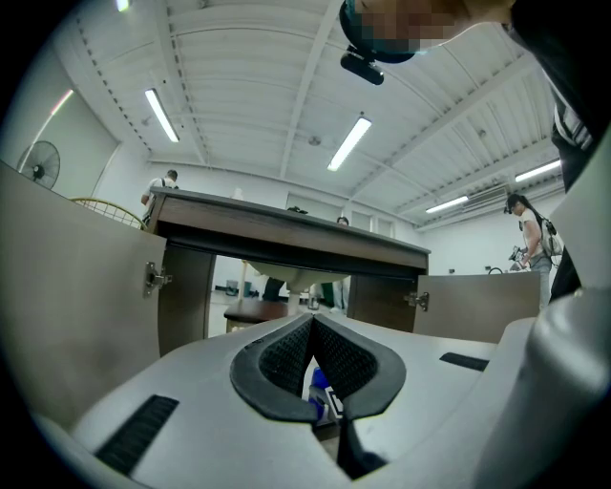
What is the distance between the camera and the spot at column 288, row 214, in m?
0.253 m
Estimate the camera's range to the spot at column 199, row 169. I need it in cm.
274.8 cm
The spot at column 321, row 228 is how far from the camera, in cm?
27.8 cm
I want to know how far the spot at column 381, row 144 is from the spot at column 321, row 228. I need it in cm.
267.0 cm
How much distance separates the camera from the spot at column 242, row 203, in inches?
9.1 in
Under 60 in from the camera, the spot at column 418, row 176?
no
